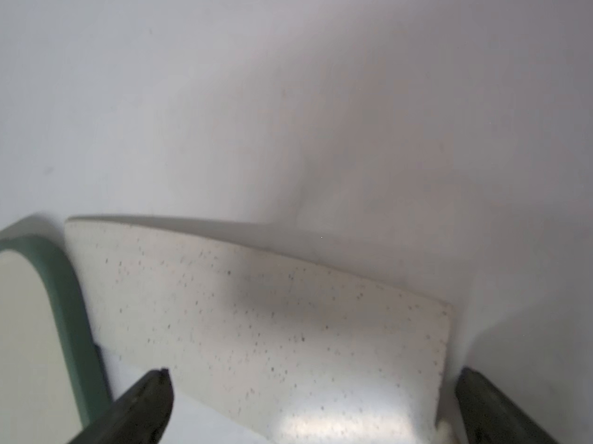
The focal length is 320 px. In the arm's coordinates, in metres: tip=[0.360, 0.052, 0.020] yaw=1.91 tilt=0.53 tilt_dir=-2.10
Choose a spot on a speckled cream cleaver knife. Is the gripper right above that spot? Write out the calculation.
Speckled cream cleaver knife: pixel (266, 342)
Where the gripper would land: (322, 359)
Error right in the image ≈ -0.022 m
Error up in the image ≈ 0.001 m
Image right, in the arm's axes = (cos(yaw), sin(yaw)) = (cos(1.91), sin(1.91)) = (-0.333, 0.943)
Image up, in the arm's axes = (-sin(yaw), cos(yaw)) = (-0.943, -0.333)
Move = error right × image right + error up × image up = -0.022 × (-0.333, 0.943) + 0.001 × (-0.943, -0.333) = (0.006, -0.021) m
Goal = tip + move = (0.360, 0.052) + (0.006, -0.021) = (0.366, 0.031) m
Length of the move = √(0.006² + (-0.021)²) = 0.022 m
Lined up (within 0.02 m)? 0.022 ≥ 0.02, so no
